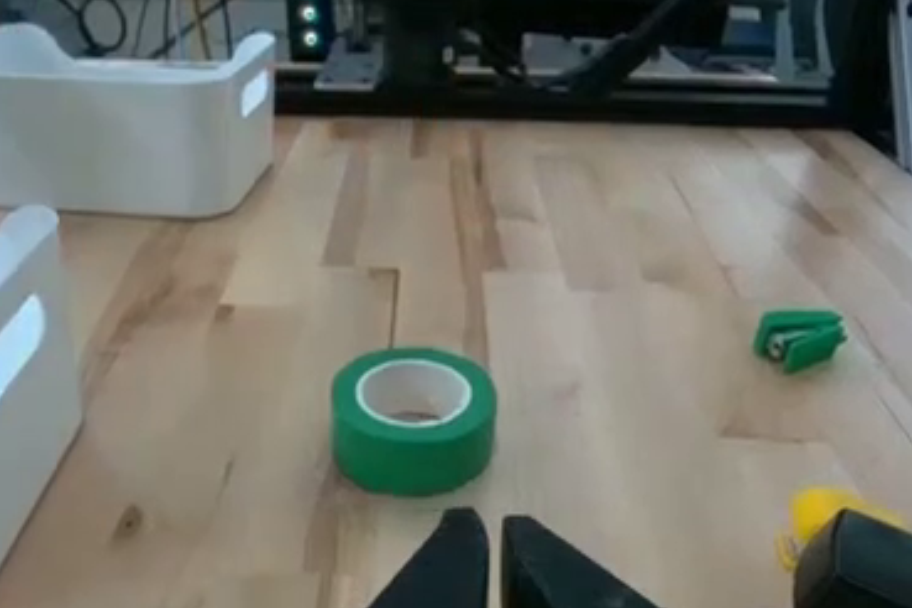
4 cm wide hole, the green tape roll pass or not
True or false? False.
